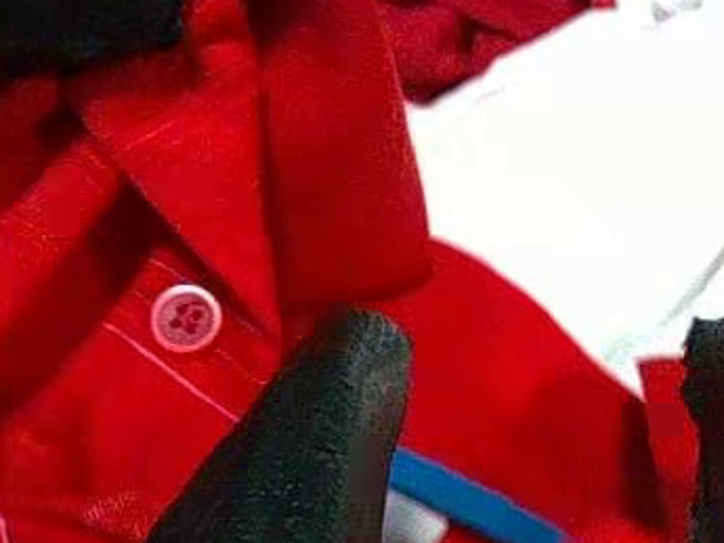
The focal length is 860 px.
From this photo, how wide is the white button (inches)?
0.4 inches
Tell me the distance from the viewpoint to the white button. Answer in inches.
5.7 inches
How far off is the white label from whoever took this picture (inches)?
5.3 inches
